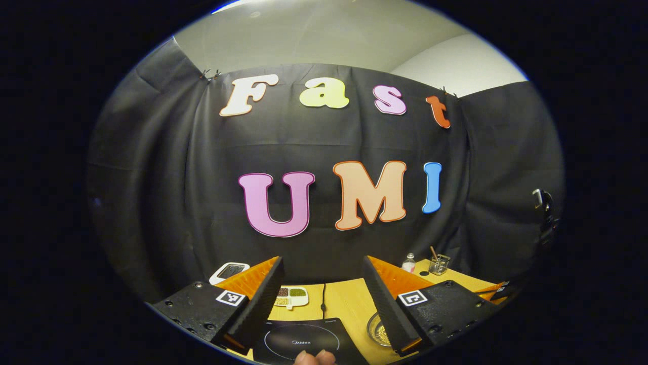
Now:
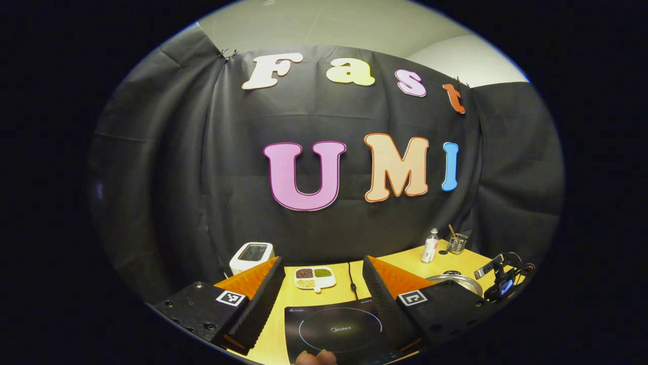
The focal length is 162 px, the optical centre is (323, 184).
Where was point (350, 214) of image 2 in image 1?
[323, 240]
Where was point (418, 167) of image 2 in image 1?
[394, 192]
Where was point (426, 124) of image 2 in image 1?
[404, 146]
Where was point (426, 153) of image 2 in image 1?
[403, 177]
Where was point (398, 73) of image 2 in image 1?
[376, 90]
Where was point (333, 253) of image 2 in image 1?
[309, 276]
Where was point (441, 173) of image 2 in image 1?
[422, 195]
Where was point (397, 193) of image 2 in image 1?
[370, 221]
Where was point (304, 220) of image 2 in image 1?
[279, 245]
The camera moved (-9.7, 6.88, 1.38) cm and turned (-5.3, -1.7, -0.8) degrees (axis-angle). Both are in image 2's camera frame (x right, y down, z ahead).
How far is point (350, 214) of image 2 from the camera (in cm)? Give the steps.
Match in image 1: (323, 240)
Lens distortion: too large to triangulate
Depth ~ 64.9 cm
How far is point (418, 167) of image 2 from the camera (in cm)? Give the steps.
Match in image 1: (394, 192)
Lens distortion: too large to triangulate
Depth ~ 61.8 cm
